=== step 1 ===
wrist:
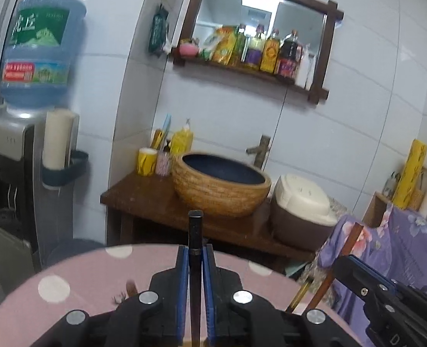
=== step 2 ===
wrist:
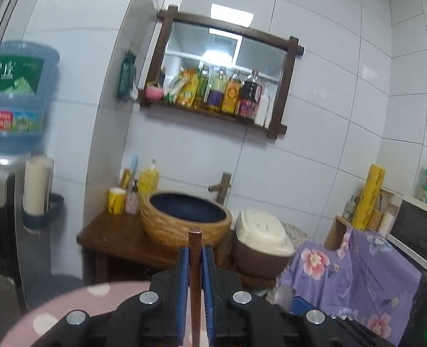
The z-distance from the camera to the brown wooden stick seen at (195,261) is 11.1 cm.
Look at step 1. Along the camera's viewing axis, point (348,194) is 117.5 cm out.
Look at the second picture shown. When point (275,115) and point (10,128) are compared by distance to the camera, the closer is point (10,128).
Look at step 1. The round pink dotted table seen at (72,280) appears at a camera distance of 38.5 cm.
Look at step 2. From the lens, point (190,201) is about 113.9 cm away.
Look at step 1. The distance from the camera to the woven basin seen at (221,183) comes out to 75.4 cm.
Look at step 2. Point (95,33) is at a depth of 69.7 cm.
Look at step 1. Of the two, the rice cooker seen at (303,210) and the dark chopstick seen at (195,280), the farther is the rice cooker.
